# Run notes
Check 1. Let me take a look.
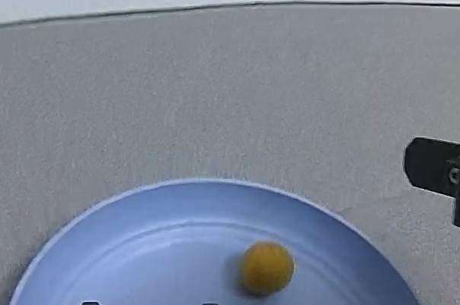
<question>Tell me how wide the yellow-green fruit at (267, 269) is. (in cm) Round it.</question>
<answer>3 cm</answer>
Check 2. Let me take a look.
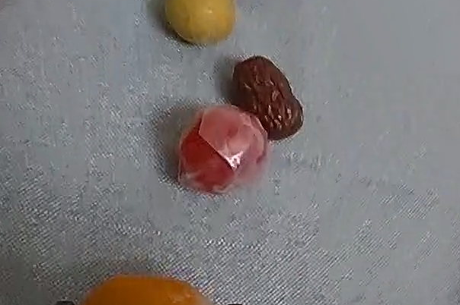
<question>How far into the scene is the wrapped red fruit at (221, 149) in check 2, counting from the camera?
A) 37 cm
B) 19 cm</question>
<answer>B</answer>
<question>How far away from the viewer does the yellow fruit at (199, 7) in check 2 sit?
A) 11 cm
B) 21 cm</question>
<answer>B</answer>
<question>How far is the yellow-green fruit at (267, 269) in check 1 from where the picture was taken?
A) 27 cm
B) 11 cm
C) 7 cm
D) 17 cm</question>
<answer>A</answer>
